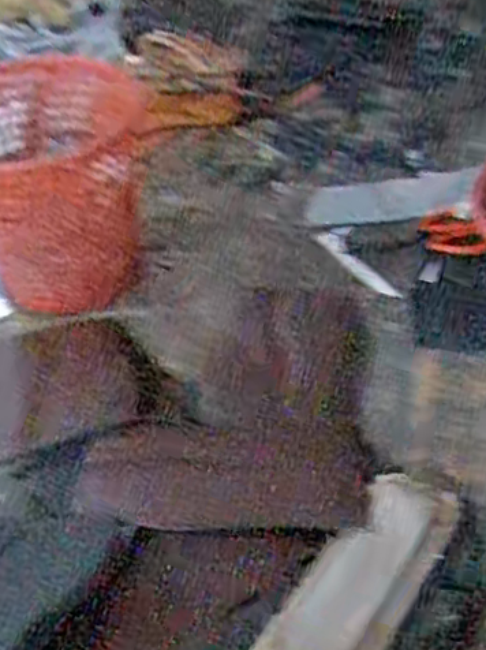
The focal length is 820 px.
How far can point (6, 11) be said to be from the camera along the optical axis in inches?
70.79

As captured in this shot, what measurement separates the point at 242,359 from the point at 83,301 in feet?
0.697

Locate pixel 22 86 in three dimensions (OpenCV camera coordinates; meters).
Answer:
(-0.352, -0.380, 1.378)

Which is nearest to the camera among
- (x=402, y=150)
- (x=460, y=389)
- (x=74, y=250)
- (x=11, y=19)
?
(x=460, y=389)

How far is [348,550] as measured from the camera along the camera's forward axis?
69.3 centimetres

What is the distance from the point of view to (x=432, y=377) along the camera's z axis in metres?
0.888

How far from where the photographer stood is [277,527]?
69.4cm

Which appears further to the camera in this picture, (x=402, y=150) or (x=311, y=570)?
(x=402, y=150)

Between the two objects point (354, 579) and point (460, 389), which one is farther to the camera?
point (460, 389)

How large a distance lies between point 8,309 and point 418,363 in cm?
53.3

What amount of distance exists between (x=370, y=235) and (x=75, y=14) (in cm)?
93.4

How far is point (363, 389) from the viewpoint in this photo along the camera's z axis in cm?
91.7

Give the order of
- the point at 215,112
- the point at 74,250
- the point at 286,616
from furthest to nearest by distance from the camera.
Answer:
the point at 215,112, the point at 74,250, the point at 286,616

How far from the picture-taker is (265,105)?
52.13 inches

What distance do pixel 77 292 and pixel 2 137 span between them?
39.9 cm

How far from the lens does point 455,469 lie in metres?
0.786

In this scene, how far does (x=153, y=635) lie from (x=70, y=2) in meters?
1.476

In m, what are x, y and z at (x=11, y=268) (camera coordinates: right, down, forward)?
(-0.283, -0.068, 1.035)

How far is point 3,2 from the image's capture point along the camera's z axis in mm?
1786

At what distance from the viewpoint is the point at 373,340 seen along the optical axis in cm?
91.7

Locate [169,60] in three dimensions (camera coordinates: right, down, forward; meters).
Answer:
(-0.129, -0.473, 1.534)

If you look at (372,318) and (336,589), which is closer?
(336,589)

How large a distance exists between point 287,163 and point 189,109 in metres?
0.197
